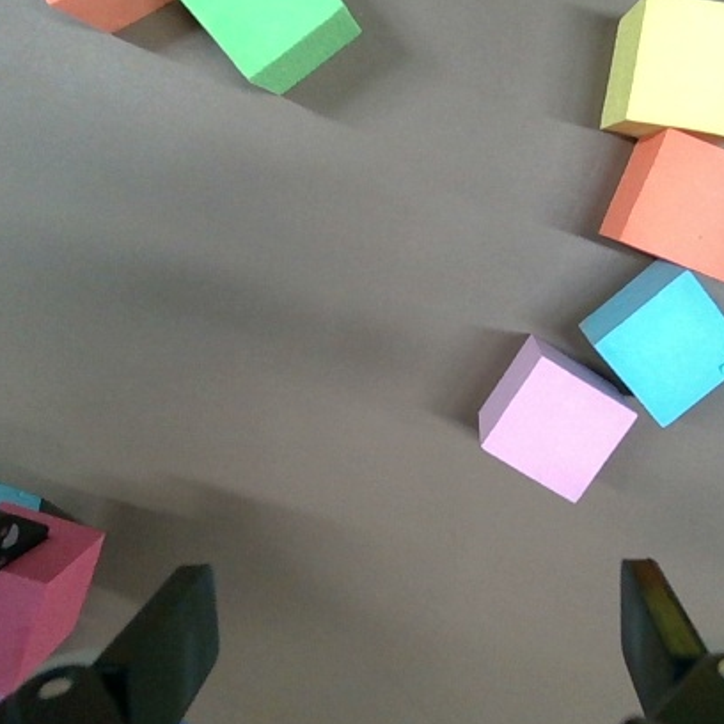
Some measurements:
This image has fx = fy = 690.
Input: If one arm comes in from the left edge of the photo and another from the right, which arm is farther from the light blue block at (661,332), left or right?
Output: left
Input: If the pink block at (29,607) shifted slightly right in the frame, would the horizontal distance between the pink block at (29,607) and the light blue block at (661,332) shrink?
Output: yes
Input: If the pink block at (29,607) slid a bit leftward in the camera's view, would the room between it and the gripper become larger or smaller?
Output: larger
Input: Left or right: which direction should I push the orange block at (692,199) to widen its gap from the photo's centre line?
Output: right
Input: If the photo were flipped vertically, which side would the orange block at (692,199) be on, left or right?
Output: right
